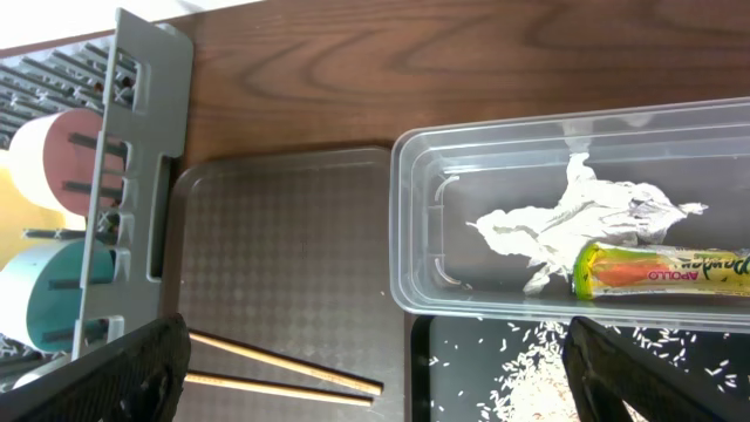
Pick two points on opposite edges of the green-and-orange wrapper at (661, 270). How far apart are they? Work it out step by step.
Real size ≈ 3.5 cm
Endpoints: (661, 246), (661, 293)
Apparent size = 293 - 246 = 47 px
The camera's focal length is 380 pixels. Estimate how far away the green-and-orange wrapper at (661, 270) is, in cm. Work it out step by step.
Distance = focal length × real size / apparent size = 380 × 3.5 / 47 = 28.3 cm
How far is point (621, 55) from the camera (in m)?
0.339
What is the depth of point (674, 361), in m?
0.293
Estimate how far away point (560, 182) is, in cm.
33.5
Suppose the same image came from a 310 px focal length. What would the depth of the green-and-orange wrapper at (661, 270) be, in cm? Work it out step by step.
Distance = focal length × real size / apparent size = 310 × 3.5 / 47 = 23.1 cm
